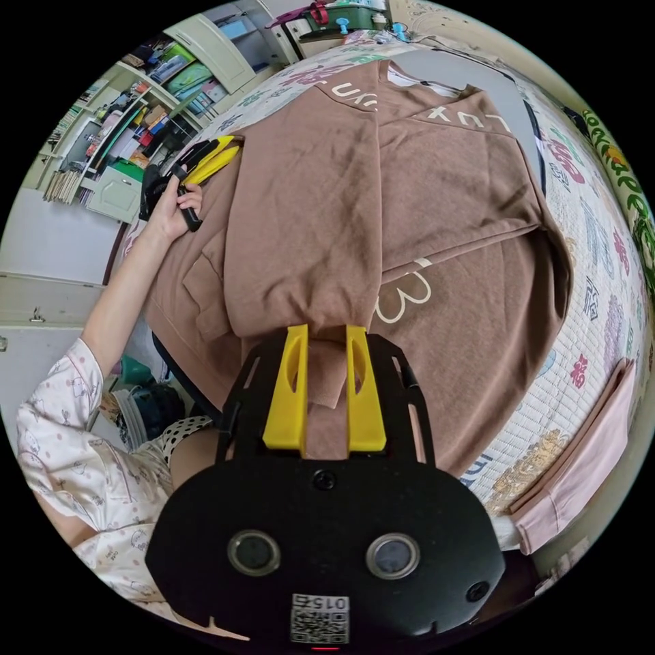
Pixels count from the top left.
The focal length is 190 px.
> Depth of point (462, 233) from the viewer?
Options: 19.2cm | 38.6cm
19.2cm
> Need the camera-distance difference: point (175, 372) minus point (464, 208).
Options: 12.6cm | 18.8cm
18.8cm
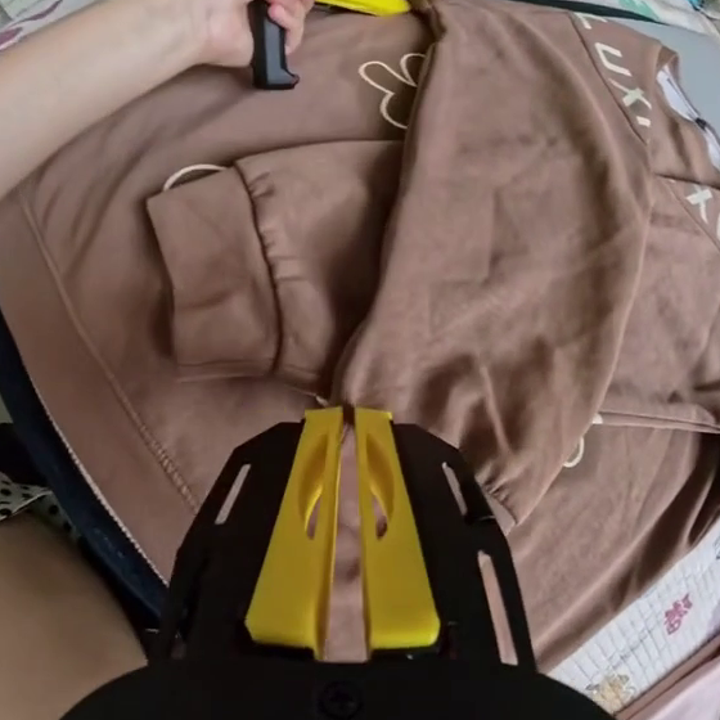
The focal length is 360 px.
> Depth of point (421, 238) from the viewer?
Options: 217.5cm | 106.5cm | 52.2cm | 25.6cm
25.6cm
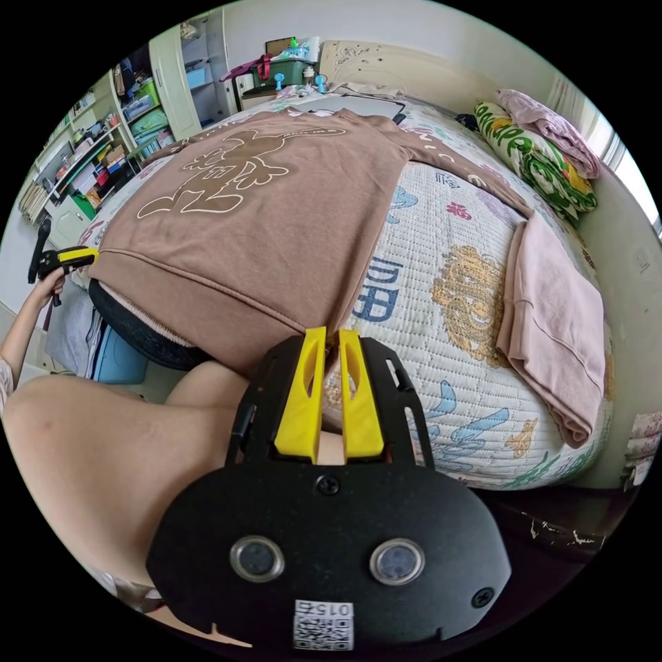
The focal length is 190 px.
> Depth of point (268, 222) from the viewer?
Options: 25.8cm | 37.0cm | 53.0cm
25.8cm
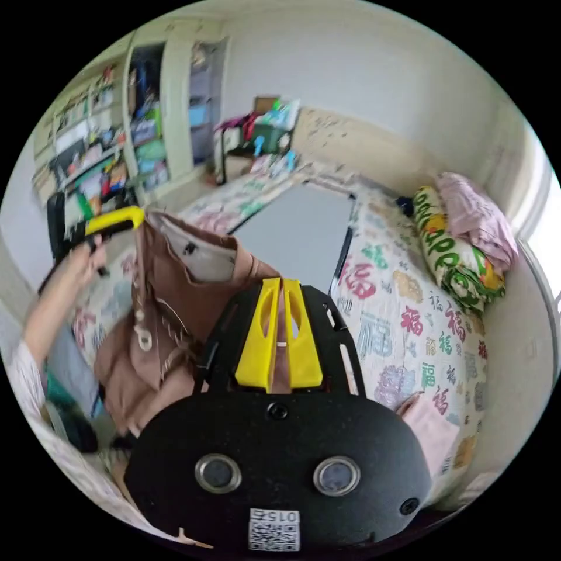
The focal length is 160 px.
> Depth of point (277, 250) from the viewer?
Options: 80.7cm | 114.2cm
80.7cm
